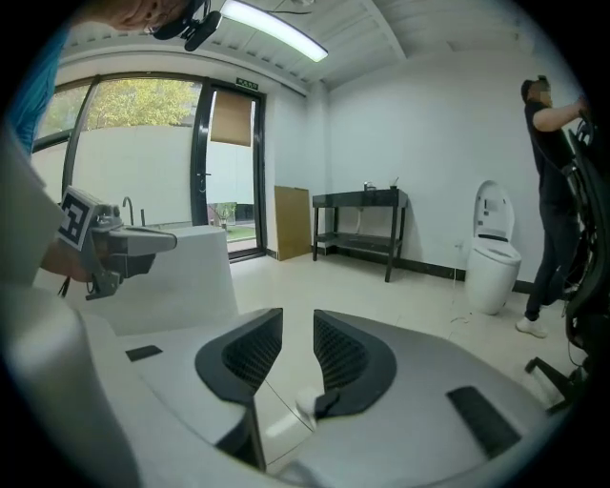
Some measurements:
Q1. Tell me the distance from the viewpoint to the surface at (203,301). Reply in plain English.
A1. The depth of the surface at (203,301) is 66.2cm.

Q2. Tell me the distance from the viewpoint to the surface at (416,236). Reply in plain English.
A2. The depth of the surface at (416,236) is 138.0cm.

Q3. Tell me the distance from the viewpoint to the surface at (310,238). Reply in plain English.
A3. The depth of the surface at (310,238) is 231.7cm.

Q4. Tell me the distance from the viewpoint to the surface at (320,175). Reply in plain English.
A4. The depth of the surface at (320,175) is 200.9cm.

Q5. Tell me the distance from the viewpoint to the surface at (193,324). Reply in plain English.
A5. The depth of the surface at (193,324) is 62.2cm.

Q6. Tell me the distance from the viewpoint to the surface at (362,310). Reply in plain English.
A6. The depth of the surface at (362,310) is 90.4cm.

